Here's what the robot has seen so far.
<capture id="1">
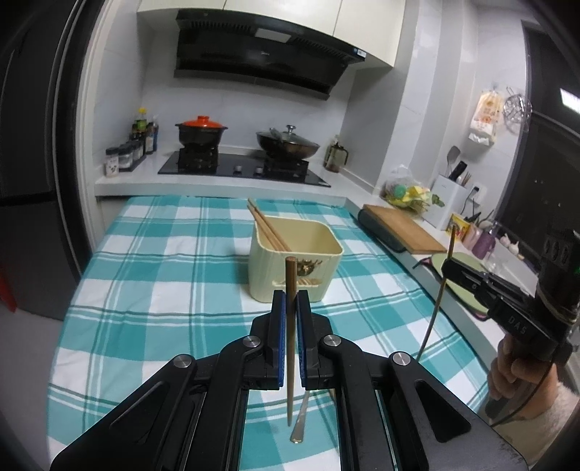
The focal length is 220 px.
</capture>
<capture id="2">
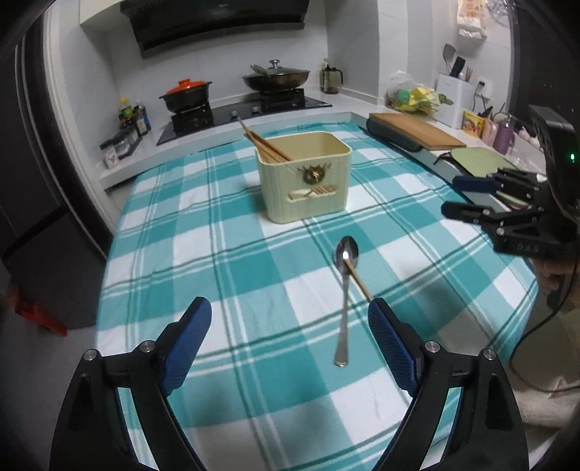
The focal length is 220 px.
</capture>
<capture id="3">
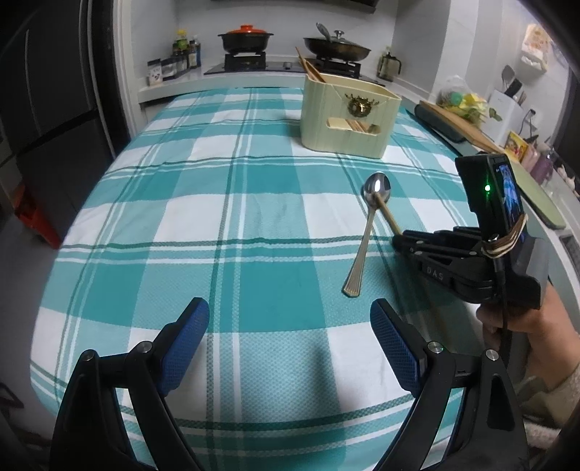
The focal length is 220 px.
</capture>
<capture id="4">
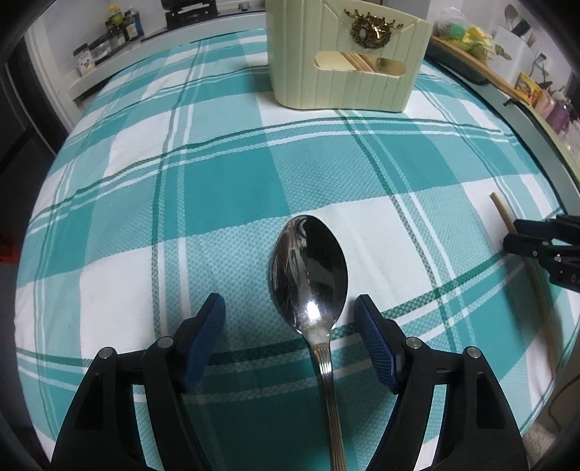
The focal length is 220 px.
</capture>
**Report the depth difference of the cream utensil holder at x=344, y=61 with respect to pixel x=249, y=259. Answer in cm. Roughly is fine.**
3 cm

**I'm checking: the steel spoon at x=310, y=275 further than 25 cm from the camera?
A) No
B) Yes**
A)

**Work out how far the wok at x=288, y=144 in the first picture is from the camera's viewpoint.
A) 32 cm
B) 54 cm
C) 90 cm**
C)

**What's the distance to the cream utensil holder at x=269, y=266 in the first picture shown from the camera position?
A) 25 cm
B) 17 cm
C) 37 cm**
C)

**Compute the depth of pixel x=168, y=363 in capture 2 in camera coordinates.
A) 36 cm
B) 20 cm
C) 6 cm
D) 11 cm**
C)

